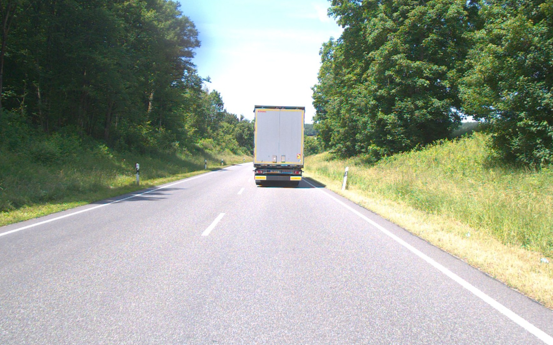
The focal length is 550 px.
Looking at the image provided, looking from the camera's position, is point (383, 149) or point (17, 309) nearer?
point (17, 309)

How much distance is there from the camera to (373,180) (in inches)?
1111

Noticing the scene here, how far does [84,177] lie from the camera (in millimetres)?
27703

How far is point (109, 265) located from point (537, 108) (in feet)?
52.9

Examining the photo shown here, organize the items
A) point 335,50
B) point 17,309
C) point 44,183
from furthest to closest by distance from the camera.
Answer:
point 335,50, point 44,183, point 17,309

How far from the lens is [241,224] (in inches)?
496

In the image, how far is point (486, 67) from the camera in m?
19.2

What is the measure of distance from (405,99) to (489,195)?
28843 millimetres

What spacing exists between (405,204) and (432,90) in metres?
19.8

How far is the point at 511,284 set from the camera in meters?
6.68

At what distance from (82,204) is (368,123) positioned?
29430 millimetres

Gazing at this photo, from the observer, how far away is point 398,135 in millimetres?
36662

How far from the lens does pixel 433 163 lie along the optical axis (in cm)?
2741

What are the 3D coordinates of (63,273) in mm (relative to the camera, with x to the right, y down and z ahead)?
(-2789, 1251, 7299)

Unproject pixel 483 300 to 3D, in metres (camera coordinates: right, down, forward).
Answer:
(2.26, 1.34, 6.00)

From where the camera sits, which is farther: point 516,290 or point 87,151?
point 87,151

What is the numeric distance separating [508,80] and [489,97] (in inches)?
59.4

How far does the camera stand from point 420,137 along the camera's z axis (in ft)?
120

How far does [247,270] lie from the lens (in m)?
7.51

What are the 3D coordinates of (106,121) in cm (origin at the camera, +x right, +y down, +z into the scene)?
(-1772, -505, 5777)

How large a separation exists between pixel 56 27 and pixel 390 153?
25.5 m

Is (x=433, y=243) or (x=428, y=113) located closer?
(x=433, y=243)

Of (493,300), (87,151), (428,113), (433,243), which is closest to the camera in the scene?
(493,300)
